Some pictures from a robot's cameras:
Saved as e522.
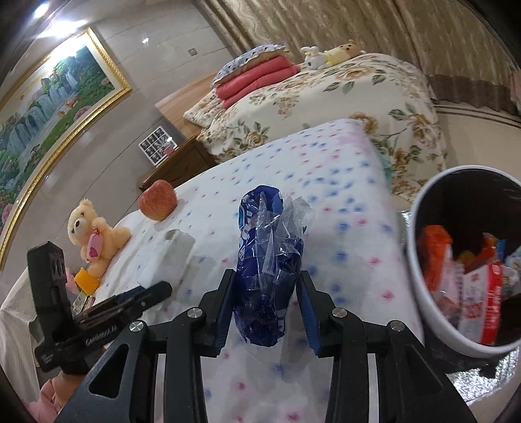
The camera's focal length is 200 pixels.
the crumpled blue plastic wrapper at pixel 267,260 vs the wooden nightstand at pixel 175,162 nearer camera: the crumpled blue plastic wrapper
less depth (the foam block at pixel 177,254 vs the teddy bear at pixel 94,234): the foam block
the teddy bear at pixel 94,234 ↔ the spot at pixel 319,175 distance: 568 mm
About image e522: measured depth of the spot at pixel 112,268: 417 mm
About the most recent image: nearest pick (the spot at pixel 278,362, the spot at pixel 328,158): the spot at pixel 278,362
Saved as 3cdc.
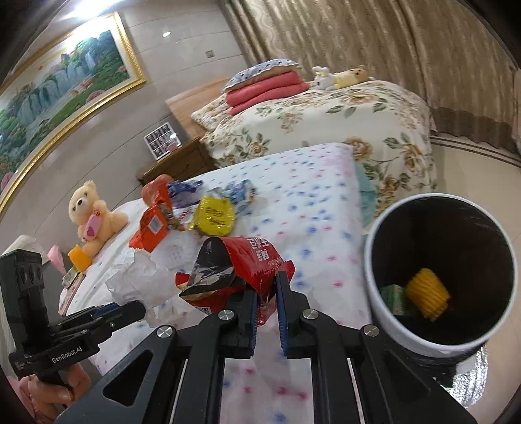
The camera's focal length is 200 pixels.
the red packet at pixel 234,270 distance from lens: 97 mm
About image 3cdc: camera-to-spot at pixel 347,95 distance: 724 mm
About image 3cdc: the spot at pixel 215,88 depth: 1586 mm
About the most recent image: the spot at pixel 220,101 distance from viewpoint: 1551 mm
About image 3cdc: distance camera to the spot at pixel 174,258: 242 mm
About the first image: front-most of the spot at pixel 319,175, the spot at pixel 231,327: the spot at pixel 231,327
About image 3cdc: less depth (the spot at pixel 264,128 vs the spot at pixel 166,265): the spot at pixel 166,265
